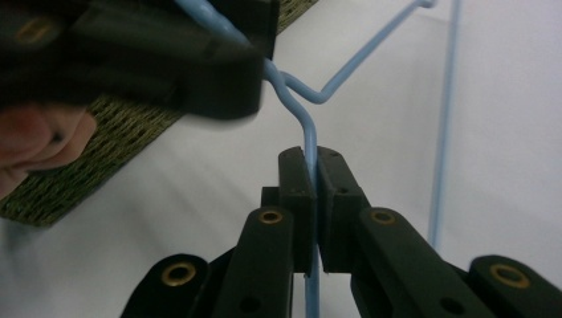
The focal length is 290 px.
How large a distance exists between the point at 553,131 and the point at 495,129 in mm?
31

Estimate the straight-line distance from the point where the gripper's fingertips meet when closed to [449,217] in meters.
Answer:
0.118

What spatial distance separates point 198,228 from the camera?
0.721 ft

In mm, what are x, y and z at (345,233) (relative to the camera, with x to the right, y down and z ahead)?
(18, 20, 78)

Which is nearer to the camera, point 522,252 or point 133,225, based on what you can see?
point 522,252

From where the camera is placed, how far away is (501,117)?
0.197 m

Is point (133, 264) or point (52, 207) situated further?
point (52, 207)

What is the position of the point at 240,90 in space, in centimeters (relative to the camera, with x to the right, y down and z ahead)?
(-1.0, -1.8, 7.5)

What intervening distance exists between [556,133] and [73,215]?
0.377 m

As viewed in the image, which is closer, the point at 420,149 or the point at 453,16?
the point at 420,149

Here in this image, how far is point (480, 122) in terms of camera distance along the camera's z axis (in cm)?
19.9

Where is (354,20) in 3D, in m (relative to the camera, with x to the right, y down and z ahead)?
(0.072, -0.135, 0.281)

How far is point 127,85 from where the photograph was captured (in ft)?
0.247

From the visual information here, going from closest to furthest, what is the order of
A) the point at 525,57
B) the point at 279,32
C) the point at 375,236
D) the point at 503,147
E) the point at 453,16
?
the point at 375,236, the point at 503,147, the point at 525,57, the point at 453,16, the point at 279,32

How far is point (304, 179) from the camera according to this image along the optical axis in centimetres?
8.5

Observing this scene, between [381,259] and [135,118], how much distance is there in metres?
0.253

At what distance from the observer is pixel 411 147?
0.204 m

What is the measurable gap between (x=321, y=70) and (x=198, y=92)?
0.206 metres

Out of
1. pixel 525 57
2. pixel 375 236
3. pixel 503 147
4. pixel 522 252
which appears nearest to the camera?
pixel 375 236

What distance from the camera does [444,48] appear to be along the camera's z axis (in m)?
0.237

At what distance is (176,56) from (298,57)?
0.732 ft

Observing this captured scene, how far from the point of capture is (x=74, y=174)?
24.9 centimetres

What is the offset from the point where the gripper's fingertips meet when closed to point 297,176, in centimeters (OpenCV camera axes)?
(-0.4, -0.1, -2.5)

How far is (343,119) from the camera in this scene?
0.230 m

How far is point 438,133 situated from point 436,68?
0.062 metres

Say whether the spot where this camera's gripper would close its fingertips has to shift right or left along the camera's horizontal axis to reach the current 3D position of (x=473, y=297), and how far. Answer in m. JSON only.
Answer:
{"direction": "right", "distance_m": 0.024}

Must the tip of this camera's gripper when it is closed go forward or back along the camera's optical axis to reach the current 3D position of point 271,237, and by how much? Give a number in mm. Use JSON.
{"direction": "back", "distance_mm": 48}
